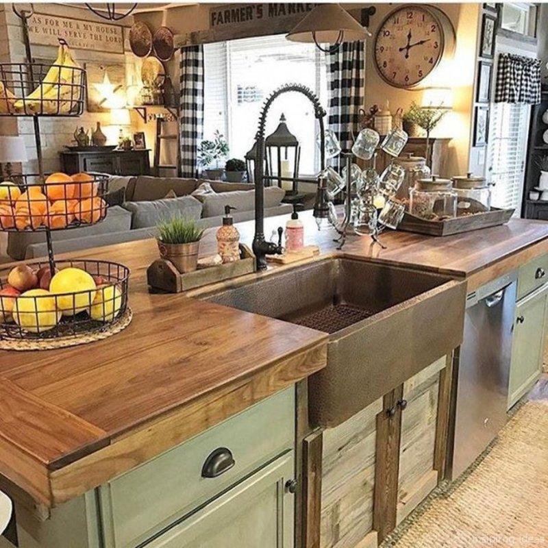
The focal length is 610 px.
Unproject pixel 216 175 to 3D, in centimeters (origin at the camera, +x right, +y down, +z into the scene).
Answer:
(-71, -123, 757)

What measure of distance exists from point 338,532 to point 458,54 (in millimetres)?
4919

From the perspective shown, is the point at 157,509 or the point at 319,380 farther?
the point at 319,380

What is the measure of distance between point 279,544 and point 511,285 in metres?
1.57

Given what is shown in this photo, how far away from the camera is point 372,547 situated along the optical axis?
1906 millimetres

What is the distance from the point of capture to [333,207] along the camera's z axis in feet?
8.42

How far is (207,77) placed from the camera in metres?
7.72

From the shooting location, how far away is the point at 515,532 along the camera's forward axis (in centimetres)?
221

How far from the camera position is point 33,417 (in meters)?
1.04

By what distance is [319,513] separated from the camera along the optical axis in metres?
1.62

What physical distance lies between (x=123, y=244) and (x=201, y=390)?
144 centimetres

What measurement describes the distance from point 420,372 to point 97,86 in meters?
7.13

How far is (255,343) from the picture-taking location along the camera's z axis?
1.38 meters

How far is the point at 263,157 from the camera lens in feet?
6.44

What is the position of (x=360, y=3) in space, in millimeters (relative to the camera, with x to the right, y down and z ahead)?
(856, -2677, 6023)

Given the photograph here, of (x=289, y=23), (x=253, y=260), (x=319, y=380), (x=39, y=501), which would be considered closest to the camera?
(x=39, y=501)

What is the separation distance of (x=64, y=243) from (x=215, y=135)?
179 inches

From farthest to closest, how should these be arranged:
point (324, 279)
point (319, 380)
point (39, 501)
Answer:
point (324, 279), point (319, 380), point (39, 501)

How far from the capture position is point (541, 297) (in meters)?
2.96

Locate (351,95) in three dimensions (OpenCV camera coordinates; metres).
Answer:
(0.79, -1.82, 6.21)

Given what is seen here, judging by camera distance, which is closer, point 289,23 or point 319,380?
point 319,380

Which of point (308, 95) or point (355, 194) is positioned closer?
point (308, 95)

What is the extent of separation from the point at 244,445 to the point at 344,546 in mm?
710
